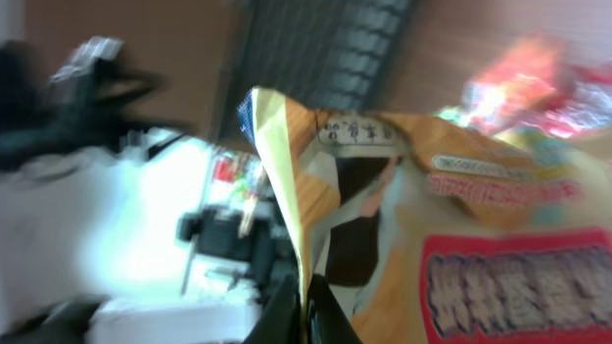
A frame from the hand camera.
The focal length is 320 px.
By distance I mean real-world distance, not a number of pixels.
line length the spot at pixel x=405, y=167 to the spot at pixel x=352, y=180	31 mm
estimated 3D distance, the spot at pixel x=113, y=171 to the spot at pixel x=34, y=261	1063 mm
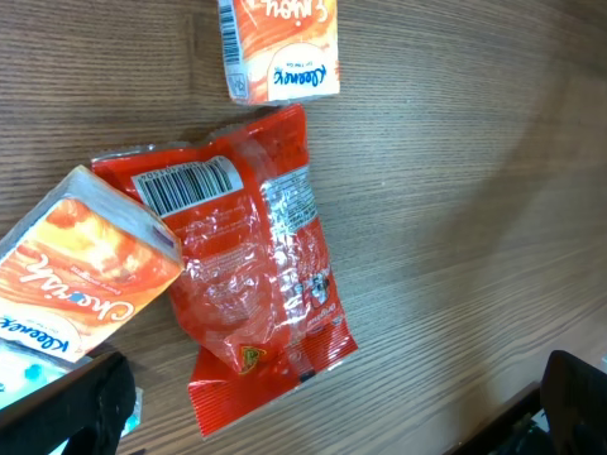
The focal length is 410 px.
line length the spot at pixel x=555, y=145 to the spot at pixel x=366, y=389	321 mm
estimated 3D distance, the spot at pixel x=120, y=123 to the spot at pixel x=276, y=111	77 mm
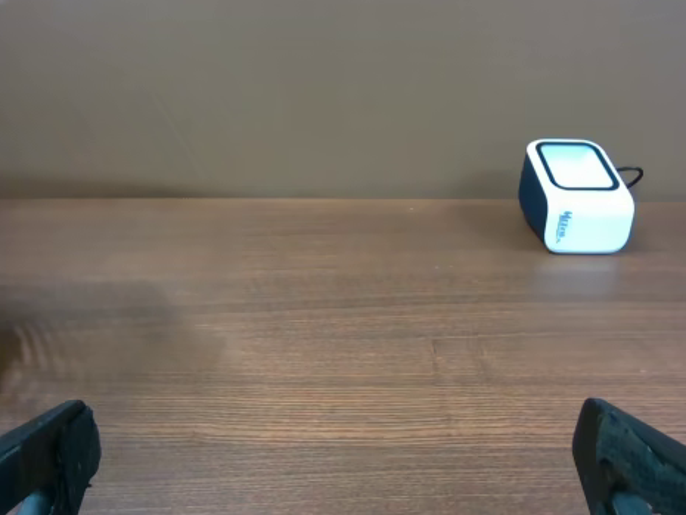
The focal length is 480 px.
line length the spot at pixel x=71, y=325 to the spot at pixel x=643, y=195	686 mm
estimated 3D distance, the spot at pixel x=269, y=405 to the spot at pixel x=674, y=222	528 mm
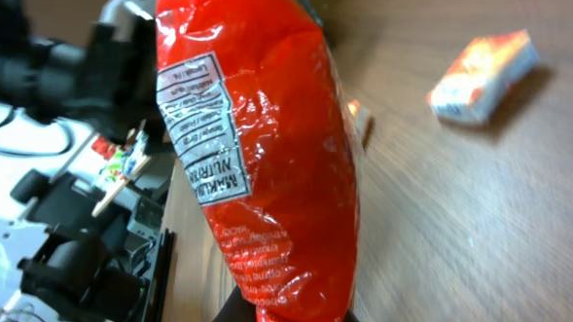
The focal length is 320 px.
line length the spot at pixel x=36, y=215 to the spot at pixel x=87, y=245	2447 mm
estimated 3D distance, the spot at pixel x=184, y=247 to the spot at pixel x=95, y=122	368 mm
